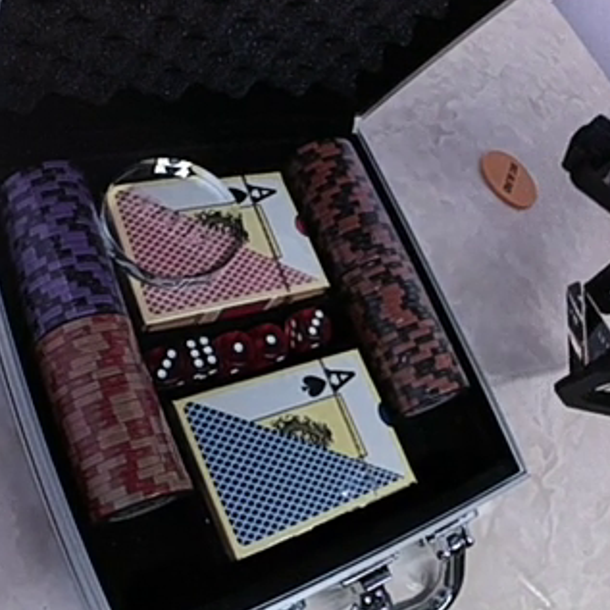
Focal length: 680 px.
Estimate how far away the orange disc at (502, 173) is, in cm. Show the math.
True size ~ 4.7 cm
Edge pixels: (484, 155), (532, 203)
Size in the image = sqrt((532 - 484)**2 + (203 - 155)**2) = 68 px
Depth = focal length * true size / size in the image = 680 * 4.7 / 68 = 47.0 cm
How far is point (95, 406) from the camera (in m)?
0.21
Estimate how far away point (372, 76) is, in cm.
31.3
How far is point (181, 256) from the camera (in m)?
0.27
